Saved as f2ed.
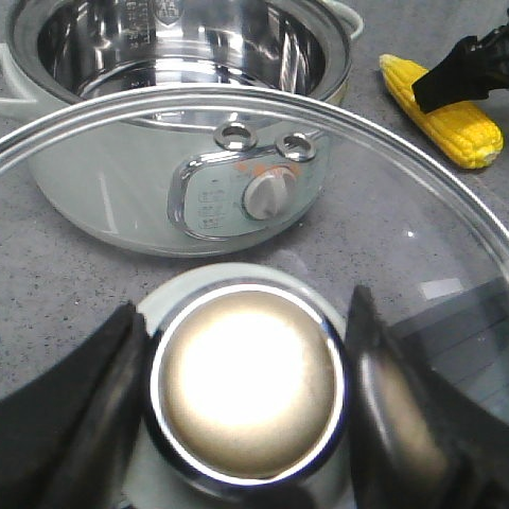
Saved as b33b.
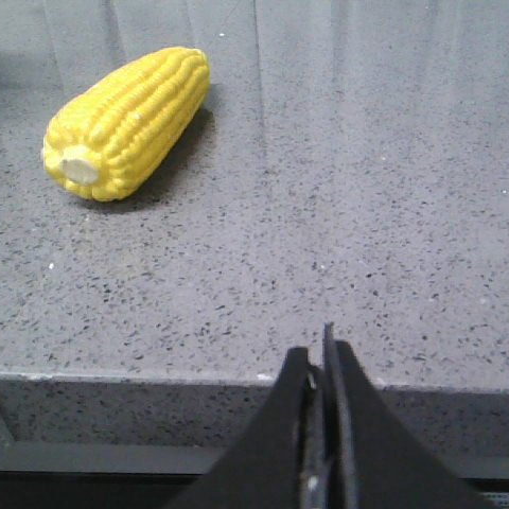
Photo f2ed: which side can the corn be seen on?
Right.
